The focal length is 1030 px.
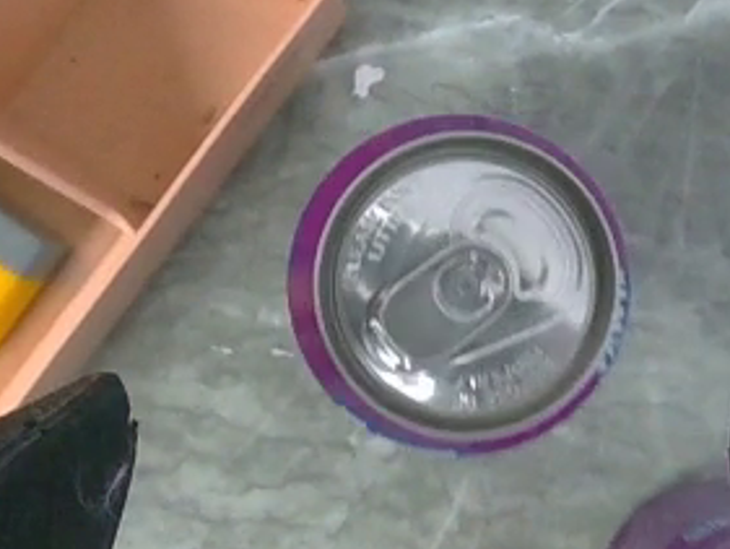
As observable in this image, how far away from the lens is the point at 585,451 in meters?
0.29

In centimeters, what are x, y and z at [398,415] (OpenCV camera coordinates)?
(0.6, 2.5, 18.0)

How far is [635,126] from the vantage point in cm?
29.2

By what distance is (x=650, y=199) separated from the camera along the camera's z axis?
291 mm

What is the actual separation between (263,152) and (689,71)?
0.412 feet

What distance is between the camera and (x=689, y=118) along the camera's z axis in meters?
0.29

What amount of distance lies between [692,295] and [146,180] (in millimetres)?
159

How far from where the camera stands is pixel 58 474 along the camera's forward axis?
0.12 metres

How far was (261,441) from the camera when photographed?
0.29 meters

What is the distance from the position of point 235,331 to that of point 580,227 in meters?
0.14

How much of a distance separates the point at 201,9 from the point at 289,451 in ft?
0.42

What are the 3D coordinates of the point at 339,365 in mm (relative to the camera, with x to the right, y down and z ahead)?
(-4, 16, 180)

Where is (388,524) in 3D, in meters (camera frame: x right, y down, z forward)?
(0.007, 0.072, 0.294)

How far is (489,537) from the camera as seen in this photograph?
0.29m

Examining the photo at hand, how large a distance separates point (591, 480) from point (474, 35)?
13.3cm

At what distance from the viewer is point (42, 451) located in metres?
0.12

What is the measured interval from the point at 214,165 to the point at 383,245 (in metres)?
0.10

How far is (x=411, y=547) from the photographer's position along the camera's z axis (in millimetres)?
294
